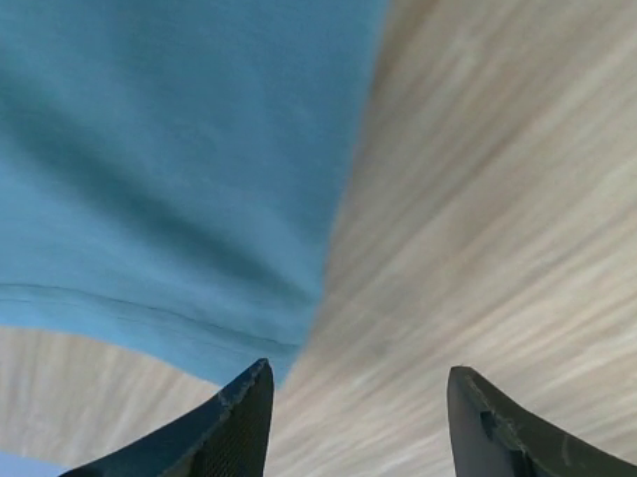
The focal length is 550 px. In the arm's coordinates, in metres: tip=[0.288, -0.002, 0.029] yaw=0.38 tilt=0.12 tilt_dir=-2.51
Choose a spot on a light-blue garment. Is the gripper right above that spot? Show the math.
Light-blue garment: at (143, 126)
Spot straight below the gripper: (372, 314)
Error right in the picture ≈ -0.048 m
Error up in the picture ≈ 0.061 m
Picture right, in the arm's axes = (cos(yaw), sin(yaw)) = (cos(0.38), sin(0.38)) = (0.929, 0.371)
Picture up, in the arm's axes = (-sin(yaw), cos(yaw)) = (-0.371, 0.929)
Move = error right × picture right + error up × picture up = -0.048 × (0.929, 0.371) + 0.061 × (-0.371, 0.929) = (-0.067, 0.039) m
New position = tip + move = (0.288, -0.002) + (-0.067, 0.039) = (0.221, 0.037) m
Distance to move = √((-0.067)² + 0.039²) = 0.078 m
Lined up (within 0.02 m)? 0.078 ≥ 0.02, so no
